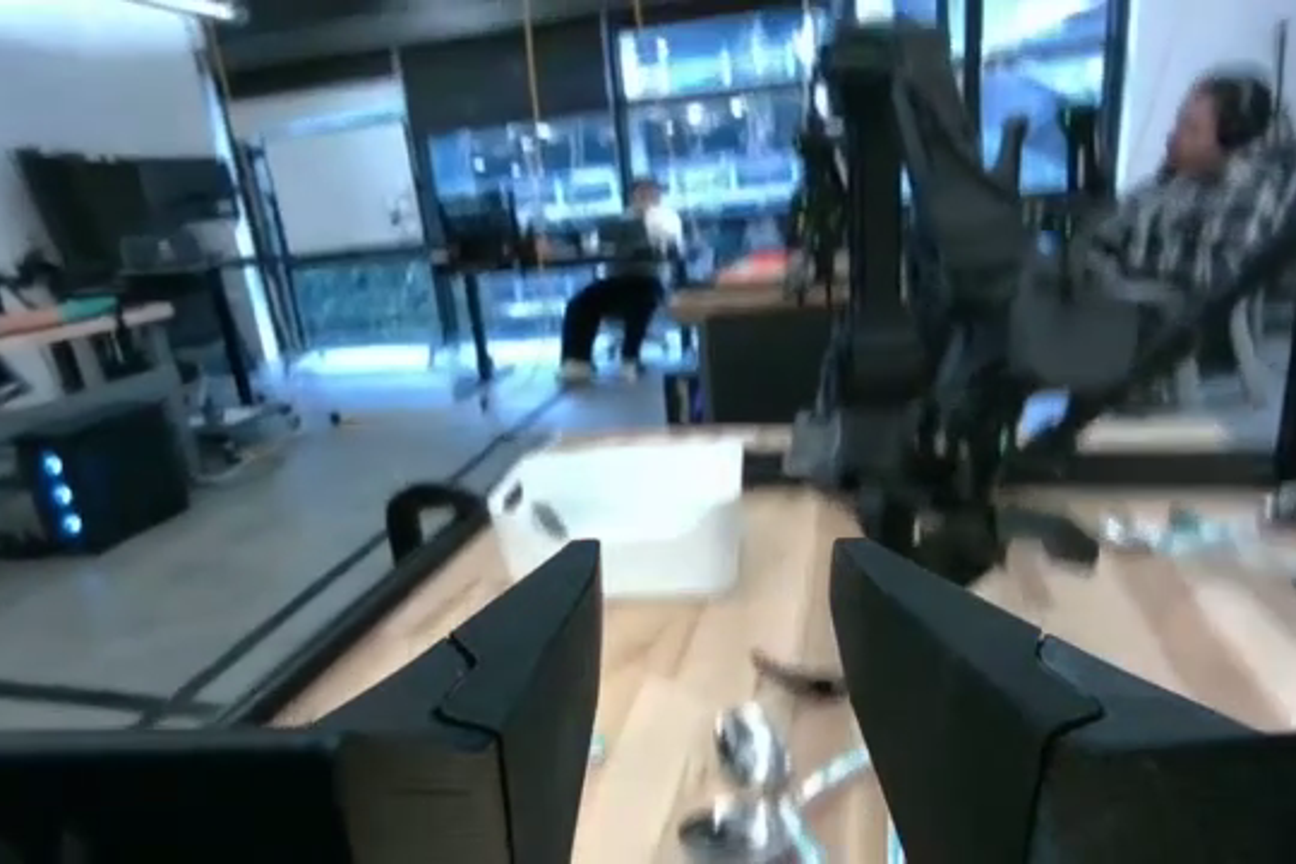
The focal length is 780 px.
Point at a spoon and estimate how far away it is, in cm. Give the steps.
Pixel: (752, 754)
Edges: (730, 709), (773, 795)
Apparent size = sqrt((773 - 730)^2 + (795 - 709)^2) = 96 px
True size: about 4.9 cm
Distance from the camera = focal length * true size / apparent size = 780 * 4.9 / 96 = 39.8 cm
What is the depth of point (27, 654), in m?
2.240
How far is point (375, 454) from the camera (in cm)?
368.7
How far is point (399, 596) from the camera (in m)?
0.629
